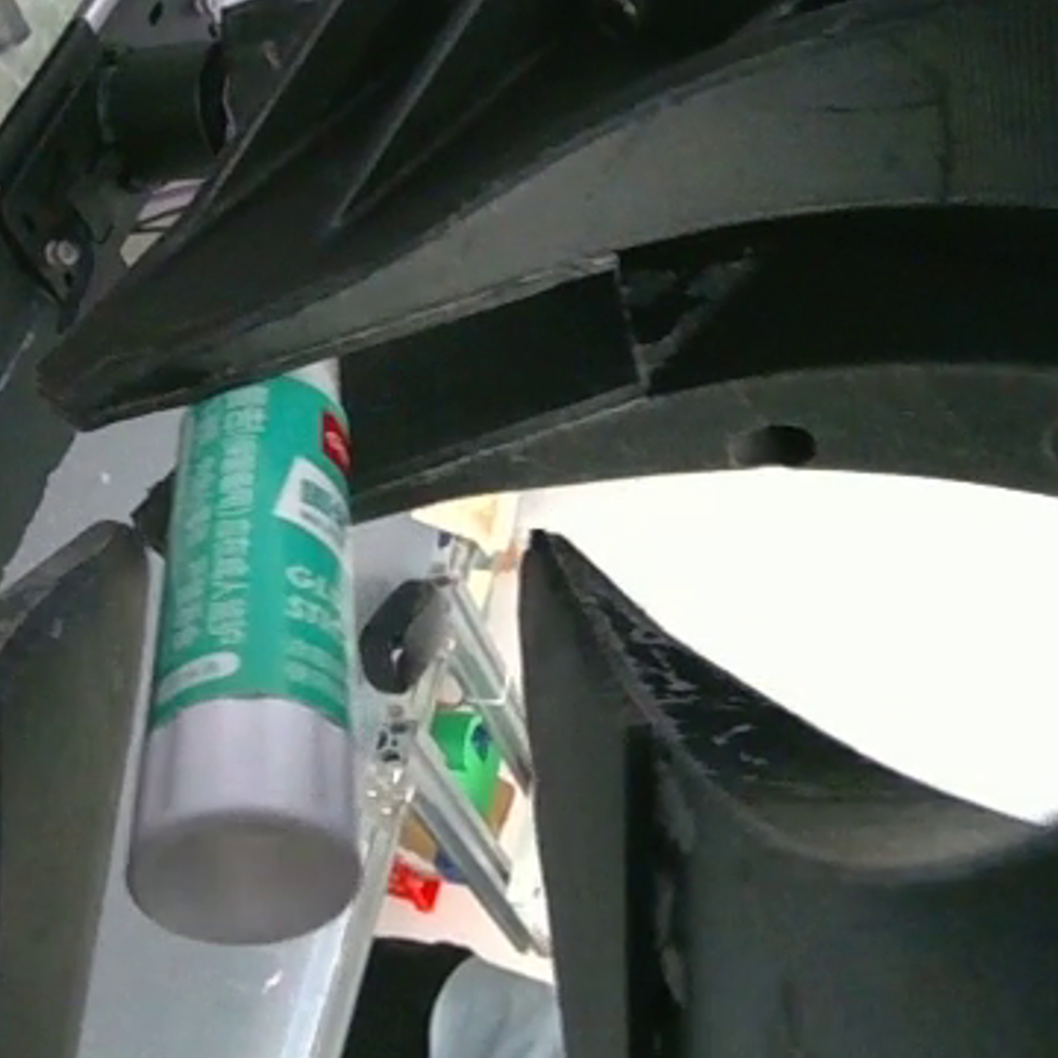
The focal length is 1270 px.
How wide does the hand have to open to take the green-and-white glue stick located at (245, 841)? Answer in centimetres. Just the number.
1.8
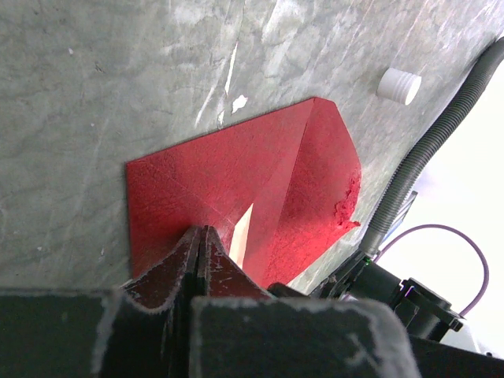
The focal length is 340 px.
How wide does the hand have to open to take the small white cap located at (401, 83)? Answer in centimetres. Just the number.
2.5
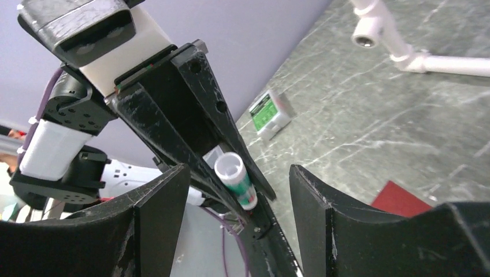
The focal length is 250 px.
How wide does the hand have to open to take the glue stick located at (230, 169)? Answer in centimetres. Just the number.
1.6
